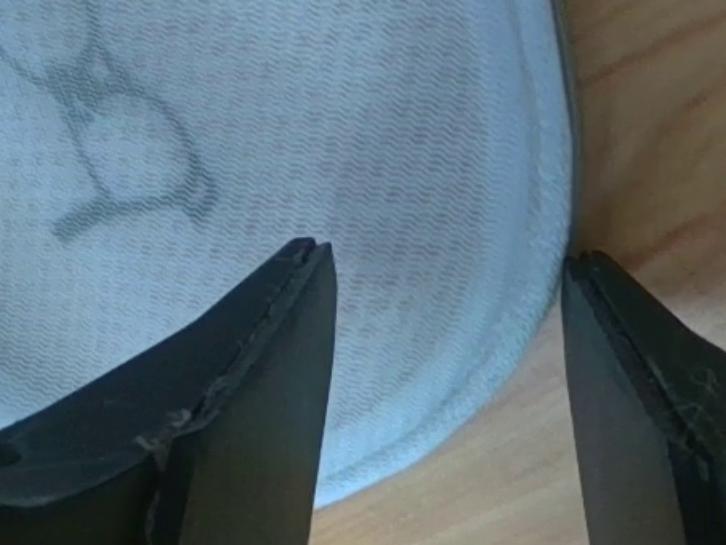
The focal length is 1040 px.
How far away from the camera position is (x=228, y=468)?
0.085 metres

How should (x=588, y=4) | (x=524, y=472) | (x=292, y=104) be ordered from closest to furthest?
1. (x=588, y=4)
2. (x=292, y=104)
3. (x=524, y=472)

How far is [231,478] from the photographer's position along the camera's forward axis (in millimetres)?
86

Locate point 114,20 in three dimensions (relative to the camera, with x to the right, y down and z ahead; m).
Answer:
(-0.038, -0.039, 0.158)

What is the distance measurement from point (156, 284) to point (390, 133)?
5.6cm

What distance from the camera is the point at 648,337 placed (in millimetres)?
105

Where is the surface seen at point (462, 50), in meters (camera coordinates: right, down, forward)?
(0.014, -0.030, 0.137)

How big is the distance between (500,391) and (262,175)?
0.052m

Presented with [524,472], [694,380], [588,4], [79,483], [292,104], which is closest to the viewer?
[79,483]

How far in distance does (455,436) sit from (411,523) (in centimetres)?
2.4

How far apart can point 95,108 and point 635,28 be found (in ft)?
0.287

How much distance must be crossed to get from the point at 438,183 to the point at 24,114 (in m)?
0.073

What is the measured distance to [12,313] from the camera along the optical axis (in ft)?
0.657

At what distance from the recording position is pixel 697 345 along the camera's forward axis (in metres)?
0.103

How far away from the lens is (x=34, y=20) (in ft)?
0.538

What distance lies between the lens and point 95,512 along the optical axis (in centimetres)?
5.5

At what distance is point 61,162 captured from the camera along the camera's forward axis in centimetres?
17.7

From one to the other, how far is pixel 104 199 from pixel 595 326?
0.315ft

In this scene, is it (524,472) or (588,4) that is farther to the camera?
(524,472)

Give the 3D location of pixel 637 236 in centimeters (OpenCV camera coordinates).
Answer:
(3.9, -0.5, 14.5)

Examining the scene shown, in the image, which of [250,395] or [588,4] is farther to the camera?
[588,4]

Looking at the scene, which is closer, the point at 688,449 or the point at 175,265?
the point at 688,449

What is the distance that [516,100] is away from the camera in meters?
0.137
